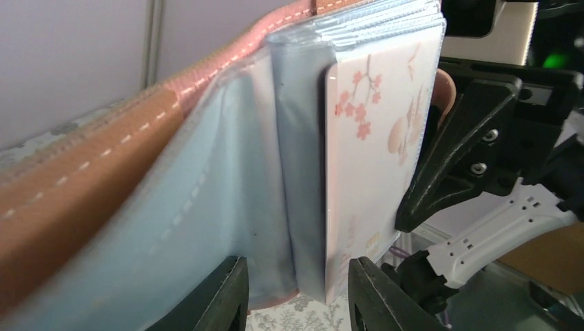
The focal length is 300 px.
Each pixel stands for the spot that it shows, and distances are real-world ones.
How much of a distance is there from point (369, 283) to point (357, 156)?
1.52 inches

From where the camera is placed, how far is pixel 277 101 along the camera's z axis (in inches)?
3.28

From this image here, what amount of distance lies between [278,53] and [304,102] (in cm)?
1.4

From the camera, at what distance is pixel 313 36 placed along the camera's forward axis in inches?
3.02

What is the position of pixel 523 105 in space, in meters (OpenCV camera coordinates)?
(0.110, -0.028, 0.140)

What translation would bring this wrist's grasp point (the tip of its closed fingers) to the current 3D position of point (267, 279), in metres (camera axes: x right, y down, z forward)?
(-0.012, 0.009, 0.017)

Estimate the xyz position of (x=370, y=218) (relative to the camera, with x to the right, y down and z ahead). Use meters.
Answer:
(0.029, 0.020, 0.113)

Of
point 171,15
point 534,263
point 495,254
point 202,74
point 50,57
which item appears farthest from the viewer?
point 534,263

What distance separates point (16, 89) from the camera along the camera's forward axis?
50.9cm

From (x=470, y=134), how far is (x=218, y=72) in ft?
0.373

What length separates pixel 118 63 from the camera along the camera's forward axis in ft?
2.302

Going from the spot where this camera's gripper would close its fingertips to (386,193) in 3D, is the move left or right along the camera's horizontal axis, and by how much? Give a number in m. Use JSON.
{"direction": "right", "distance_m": 0.034}

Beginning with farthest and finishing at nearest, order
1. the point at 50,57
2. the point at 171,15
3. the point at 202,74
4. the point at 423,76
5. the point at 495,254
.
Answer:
the point at 171,15, the point at 50,57, the point at 495,254, the point at 423,76, the point at 202,74

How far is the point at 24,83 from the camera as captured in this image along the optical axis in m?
0.516

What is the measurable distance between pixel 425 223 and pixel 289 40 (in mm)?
854

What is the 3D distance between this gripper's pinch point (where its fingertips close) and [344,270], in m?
0.026

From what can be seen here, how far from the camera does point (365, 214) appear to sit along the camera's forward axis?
10.9 cm

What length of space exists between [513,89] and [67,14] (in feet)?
2.243

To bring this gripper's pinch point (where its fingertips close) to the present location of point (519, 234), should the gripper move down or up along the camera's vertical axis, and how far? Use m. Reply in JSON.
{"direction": "down", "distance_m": 0.062}

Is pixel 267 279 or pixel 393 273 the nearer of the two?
pixel 267 279

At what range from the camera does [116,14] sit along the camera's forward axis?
0.626 meters

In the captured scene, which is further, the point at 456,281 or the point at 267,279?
the point at 456,281

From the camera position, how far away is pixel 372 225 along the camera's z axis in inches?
4.56

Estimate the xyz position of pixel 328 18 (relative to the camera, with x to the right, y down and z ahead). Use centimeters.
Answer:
(1.0, -4.1, 8.3)

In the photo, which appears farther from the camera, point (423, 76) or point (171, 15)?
point (171, 15)

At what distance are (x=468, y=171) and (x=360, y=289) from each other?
10.9cm

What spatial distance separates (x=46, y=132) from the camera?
1.966 feet
